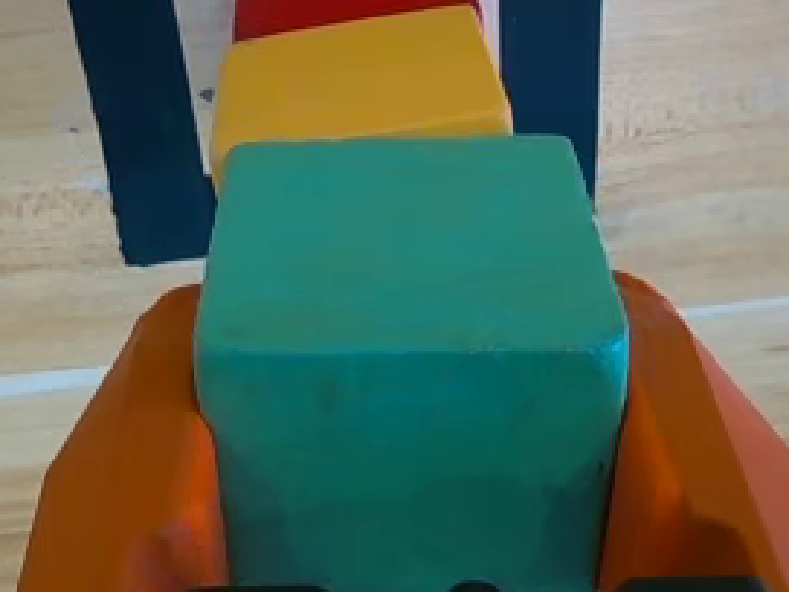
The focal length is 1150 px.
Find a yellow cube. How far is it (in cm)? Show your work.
Position in the image: (404, 74)
Edges: (216, 116), (490, 64)
Apparent size = sqrt((490 - 216)**2 + (116 - 64)**2) = 279 px
Real size ~ 3.9 cm
Distance = focal length * real size / apparent size = 1150 * 3.9 / 279 = 16.1 cm
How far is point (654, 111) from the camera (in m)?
0.23
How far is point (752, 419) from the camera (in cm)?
10.9
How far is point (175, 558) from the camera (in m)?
0.10
